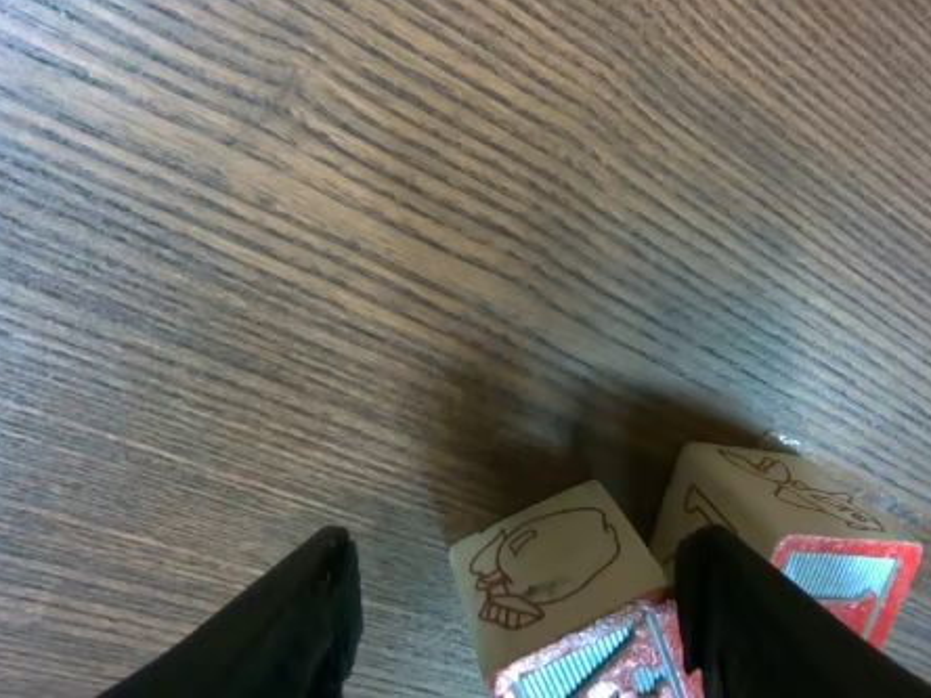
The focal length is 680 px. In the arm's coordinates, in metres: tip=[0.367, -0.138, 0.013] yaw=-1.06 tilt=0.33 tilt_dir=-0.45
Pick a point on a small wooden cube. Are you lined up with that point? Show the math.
Small wooden cube: at (760, 491)
Where the gripper would land: (485, 478)
Gap right in the picture ~ 0.042 m
Gap up in the picture ~ 0.002 m
Picture right, in the arm's axes = (cos(yaw), sin(yaw)) = (cos(-1.06), sin(-1.06)) = (0.489, -0.872)
Picture up, in the arm's axes = (-sin(yaw), cos(yaw)) = (0.872, 0.489)
Move = gap right * picture right + gap up * picture up = 0.042 * (0.489, -0.872) + 0.002 * (0.872, 0.489) = (0.022, -0.036) m
Goal = tip + move = (0.367, -0.138) + (0.022, -0.036) = (0.389, -0.174) m
Distance to move = sqrt(0.022**2 + (-0.036)**2) = 0.042 m
Lined up (within 0.02 m)? 0.042 >= 0.02, so no
